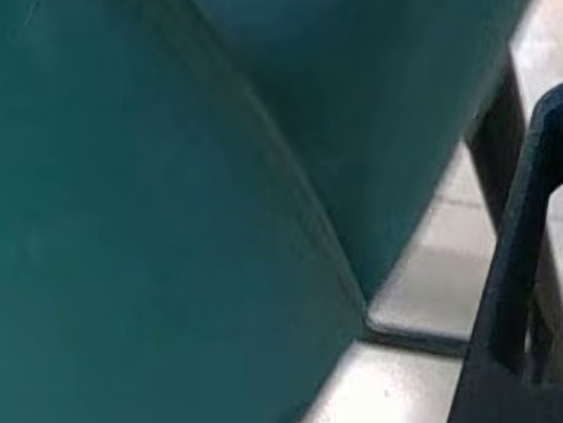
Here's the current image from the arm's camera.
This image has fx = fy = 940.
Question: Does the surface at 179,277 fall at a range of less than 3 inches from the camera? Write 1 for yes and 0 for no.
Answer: 0

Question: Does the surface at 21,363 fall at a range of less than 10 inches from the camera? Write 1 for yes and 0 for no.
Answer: 1

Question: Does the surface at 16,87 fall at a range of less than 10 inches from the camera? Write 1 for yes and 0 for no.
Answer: 1

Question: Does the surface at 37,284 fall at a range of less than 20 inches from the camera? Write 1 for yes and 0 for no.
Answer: 1

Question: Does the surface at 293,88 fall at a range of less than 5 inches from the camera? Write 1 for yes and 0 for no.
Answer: 0

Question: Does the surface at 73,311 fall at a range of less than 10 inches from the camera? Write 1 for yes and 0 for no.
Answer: 1

